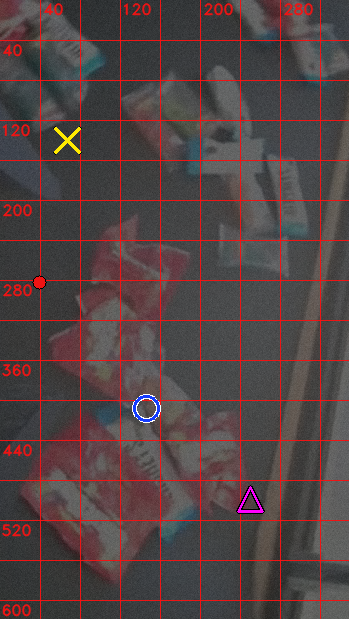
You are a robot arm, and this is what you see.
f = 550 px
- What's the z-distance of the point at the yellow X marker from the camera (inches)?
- 16.4 inches
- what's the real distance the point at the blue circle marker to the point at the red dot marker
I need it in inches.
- 4.5 inches
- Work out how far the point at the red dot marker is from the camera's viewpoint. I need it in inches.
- 14.7 inches
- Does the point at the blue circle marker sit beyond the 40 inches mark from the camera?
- nope
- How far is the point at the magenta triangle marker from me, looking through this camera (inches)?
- 16.4 inches
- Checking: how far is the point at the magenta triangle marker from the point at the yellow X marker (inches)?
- 12.1 inches
